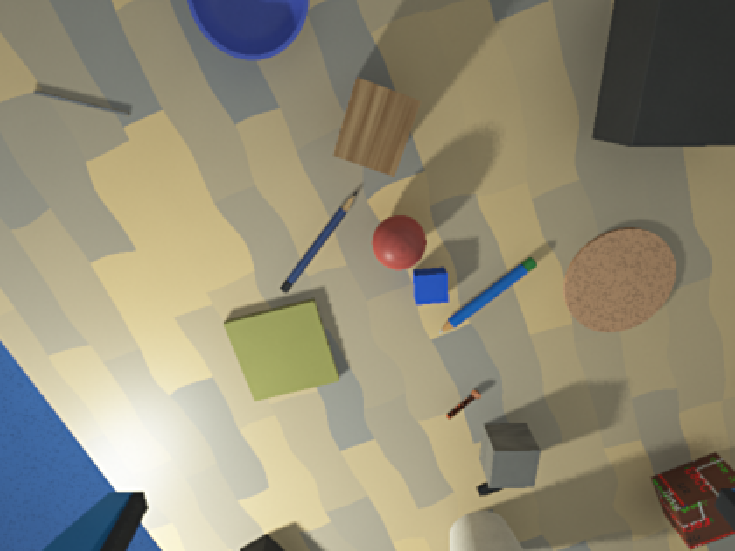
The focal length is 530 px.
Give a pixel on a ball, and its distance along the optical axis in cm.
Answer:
(399, 242), 37.9 cm

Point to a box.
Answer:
(704, 58)

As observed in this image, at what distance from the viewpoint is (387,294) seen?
17.09 inches

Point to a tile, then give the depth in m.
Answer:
(282, 350), 0.440 m

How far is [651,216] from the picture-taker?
1.376 ft

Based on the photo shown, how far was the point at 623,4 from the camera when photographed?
0.357 meters

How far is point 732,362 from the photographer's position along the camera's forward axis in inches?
18.32

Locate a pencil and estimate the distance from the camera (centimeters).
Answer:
(317, 245), 41.2 centimeters

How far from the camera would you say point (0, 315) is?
1.410 feet

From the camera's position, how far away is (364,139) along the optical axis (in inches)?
13.40

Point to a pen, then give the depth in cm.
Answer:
(490,294), 42.7 cm

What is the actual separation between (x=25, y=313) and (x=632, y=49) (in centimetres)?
48.6

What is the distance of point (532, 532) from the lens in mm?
525

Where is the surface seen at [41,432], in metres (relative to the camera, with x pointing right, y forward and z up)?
(-0.775, 1.220, -0.375)

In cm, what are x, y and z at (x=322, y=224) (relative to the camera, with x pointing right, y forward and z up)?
(-3.5, 41.4, 3.8)

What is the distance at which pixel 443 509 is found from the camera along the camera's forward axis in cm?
51.1

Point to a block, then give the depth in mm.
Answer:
[377,126], 338 mm
